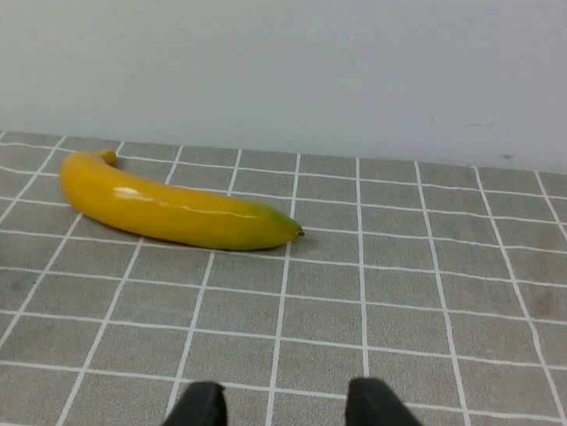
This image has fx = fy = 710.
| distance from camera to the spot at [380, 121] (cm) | 57.2 |
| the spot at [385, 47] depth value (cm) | 53.9 |
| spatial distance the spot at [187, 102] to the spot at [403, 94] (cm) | 17.0 |
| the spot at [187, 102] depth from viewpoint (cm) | 57.2 |
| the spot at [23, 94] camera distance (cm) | 57.6 |
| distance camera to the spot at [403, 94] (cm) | 55.8 |
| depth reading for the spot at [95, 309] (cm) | 39.3 |
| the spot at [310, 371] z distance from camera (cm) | 36.0 |
